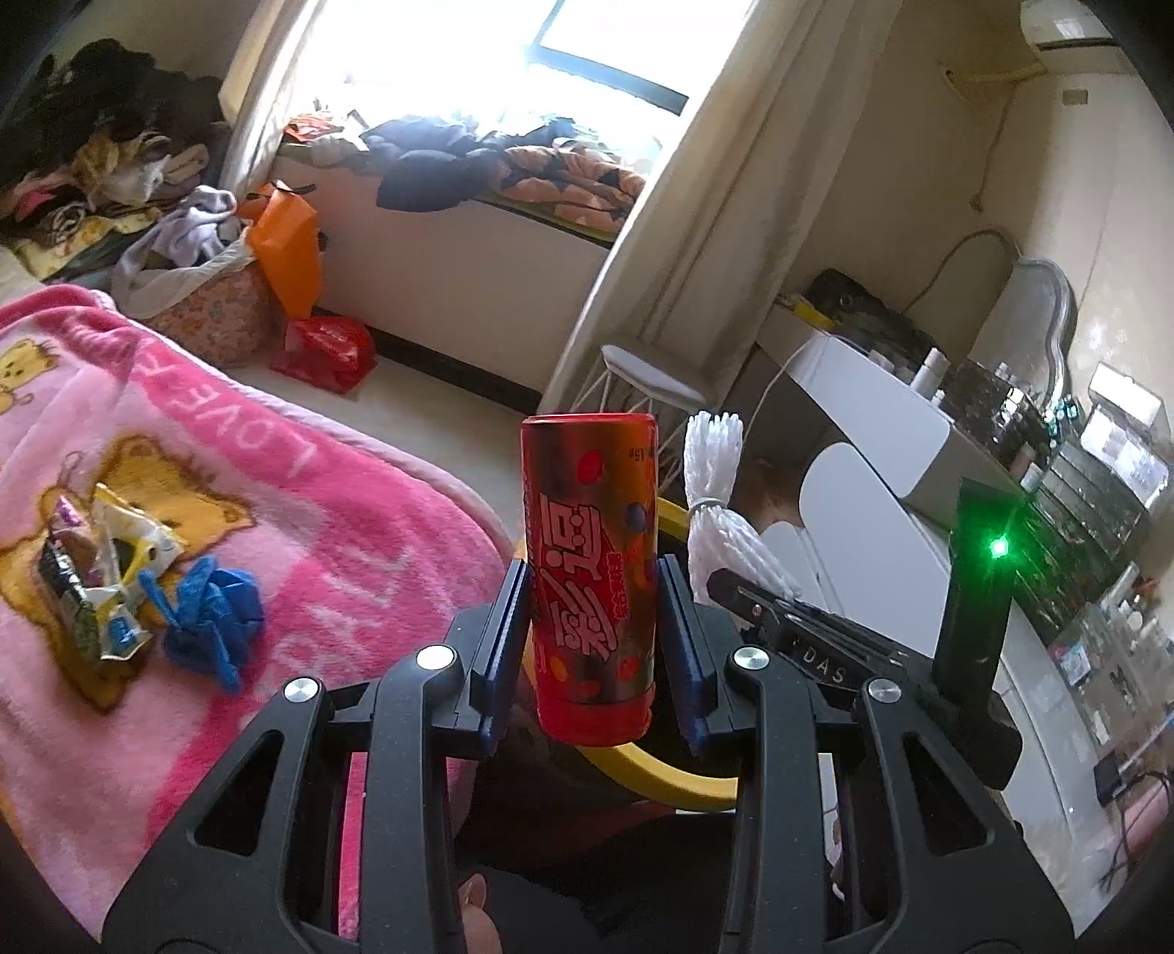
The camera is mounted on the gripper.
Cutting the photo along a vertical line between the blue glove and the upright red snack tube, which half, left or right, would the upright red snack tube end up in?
right

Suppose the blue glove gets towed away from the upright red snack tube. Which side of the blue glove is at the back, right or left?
right

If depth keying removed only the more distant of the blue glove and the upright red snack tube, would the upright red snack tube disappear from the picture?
no

